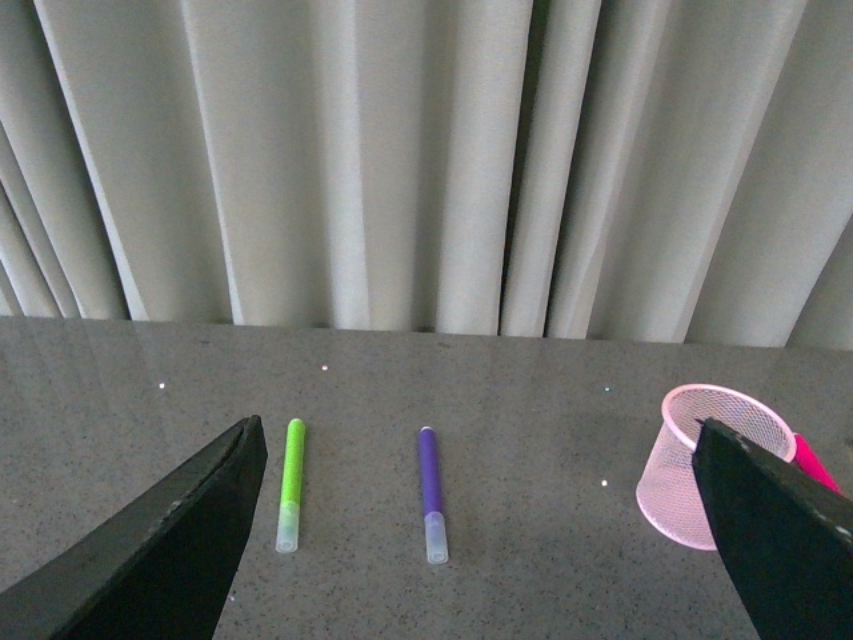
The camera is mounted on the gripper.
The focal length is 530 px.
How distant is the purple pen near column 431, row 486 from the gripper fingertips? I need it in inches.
14.2 inches
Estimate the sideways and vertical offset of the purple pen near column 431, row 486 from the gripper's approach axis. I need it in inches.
0.2 inches to the left; 10.5 inches down
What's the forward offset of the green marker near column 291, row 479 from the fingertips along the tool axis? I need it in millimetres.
241 millimetres
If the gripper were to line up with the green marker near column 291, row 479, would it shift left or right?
left
